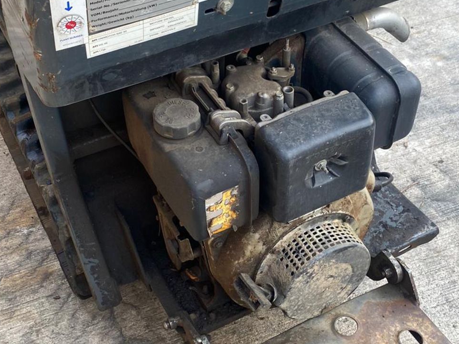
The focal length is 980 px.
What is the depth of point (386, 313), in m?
1.472
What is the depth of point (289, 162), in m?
1.200
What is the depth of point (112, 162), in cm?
152.3
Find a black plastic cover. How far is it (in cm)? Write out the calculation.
Position in the image: (313, 154)
Opposite edges: (263, 204), (365, 107)
Size in pixels = sqrt((365 - 263)^2 + (204 - 107)^2) = 141 px
Actual size: about 17.9 cm
Distance from the camera = focal length * actual size / size in pixels = 980 * 17.9 / 141 = 124.4 cm
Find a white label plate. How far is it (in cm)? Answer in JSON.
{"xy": [141, 2], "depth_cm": 114.4}
